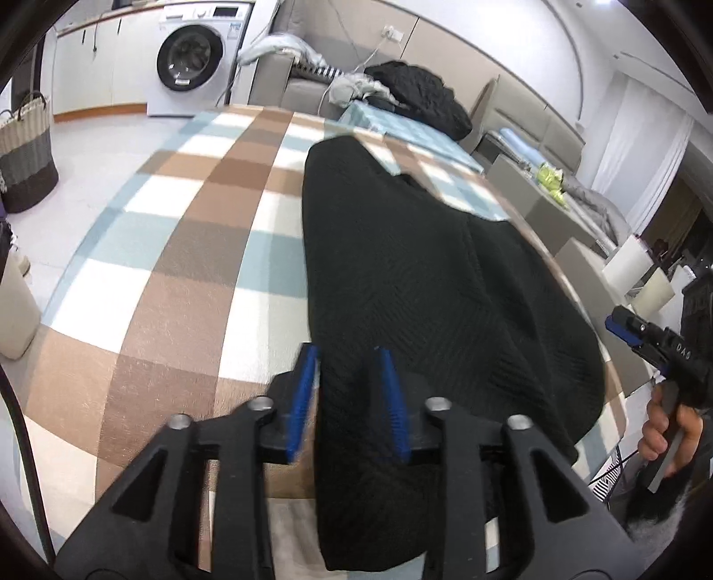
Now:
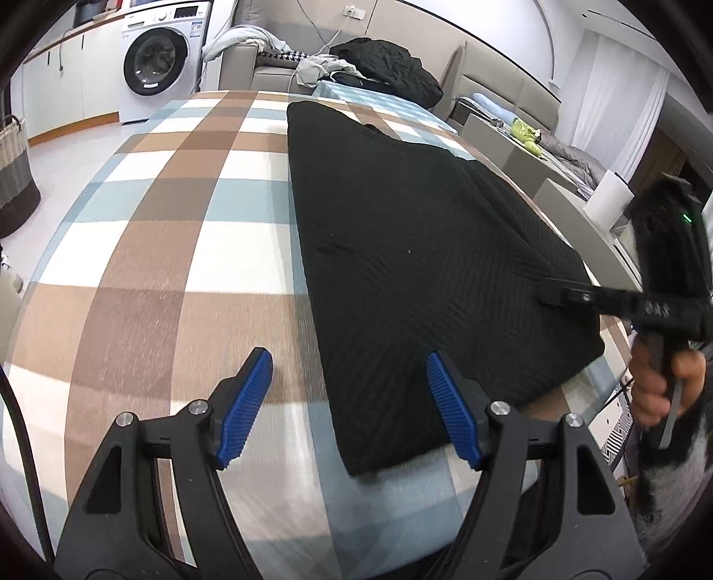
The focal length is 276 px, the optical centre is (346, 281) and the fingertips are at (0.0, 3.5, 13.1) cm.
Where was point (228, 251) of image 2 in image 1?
[259, 331]
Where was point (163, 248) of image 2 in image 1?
[189, 316]
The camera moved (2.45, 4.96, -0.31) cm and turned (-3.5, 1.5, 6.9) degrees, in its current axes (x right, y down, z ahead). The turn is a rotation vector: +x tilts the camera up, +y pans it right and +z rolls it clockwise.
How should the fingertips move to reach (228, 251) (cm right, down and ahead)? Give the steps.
In image 1: (259, 331)
Lens distortion: small
With the camera's turn undone = (259, 331) rotated by (3.5, -1.5, -6.9) degrees = (258, 325)
Disparity in y = 325 − 251 = 74 px
Pixels from centre = 325 − 281 = 44 px
Depth = (focal length × move down − pixels from centre × move ahead) / disparity = (276 × 4.96 − 44 × (-0.31)) / 74 = (1368.96 − (-13.64)) / 74 = 1382.6 / 74 = 18.7 cm
Right of the camera ≈ -8.5 cm
Down from the camera ≈ -2.2 cm
Offset = (right, down, depth) − fingertips = (-8.5, -2.2, 18.7) − (0.0, 3.5, 13.1) = (-8.5, -5.7, 5.6) cm
Between the fingers? no
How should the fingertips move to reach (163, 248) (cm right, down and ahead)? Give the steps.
In image 1: (189, 316)
Lens distortion: too large to triangulate
Depth by eye ≈ 16.3 cm
Right of the camera ≈ -12.9 cm
Down from the camera ≈ -2.3 cm
Offset = (right, down, depth) − fingertips = (-12.9, -2.3, 16.3) − (0.0, 3.5, 13.1) = (-12.9, -5.8, 3.2) cm
Between the fingers? no
